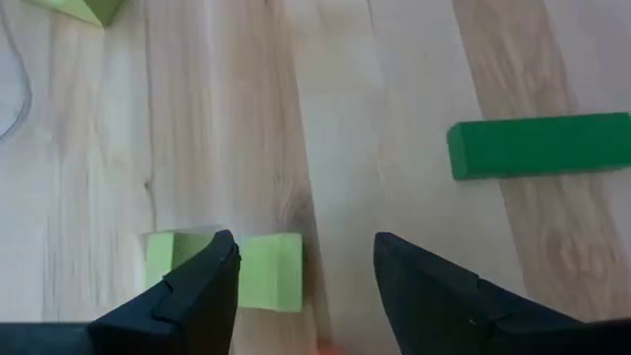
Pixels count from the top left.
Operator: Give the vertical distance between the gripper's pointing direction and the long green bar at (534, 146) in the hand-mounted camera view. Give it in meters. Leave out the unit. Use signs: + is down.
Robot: -0.018
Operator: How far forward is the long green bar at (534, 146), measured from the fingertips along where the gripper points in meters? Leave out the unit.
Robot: 0.060
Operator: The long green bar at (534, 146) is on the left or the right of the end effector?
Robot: right
